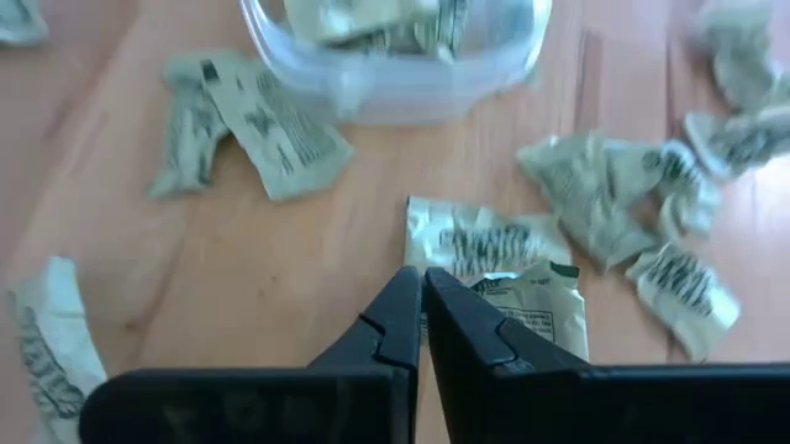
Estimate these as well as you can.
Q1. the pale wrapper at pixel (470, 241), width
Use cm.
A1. 2.3 centimetres

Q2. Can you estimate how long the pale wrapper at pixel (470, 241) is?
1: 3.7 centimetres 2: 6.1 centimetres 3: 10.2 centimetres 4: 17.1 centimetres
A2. 2

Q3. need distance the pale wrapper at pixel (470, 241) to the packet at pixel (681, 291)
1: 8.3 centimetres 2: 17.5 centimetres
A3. 1

